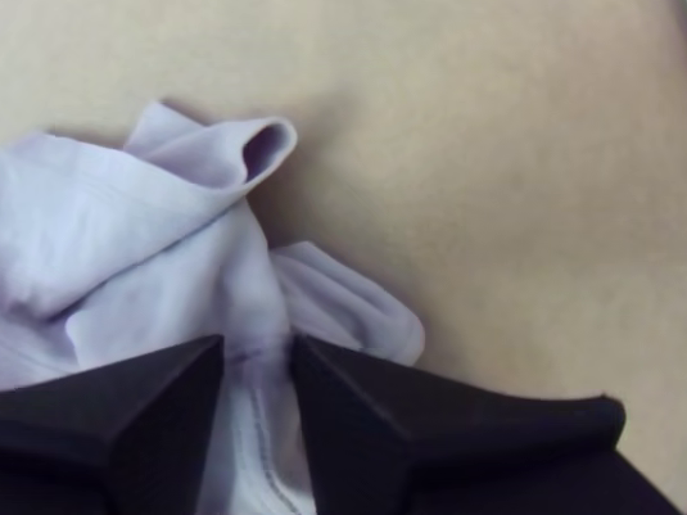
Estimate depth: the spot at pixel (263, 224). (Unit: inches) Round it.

6

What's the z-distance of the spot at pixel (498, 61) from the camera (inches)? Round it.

5

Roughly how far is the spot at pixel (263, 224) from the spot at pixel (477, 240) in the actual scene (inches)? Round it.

3

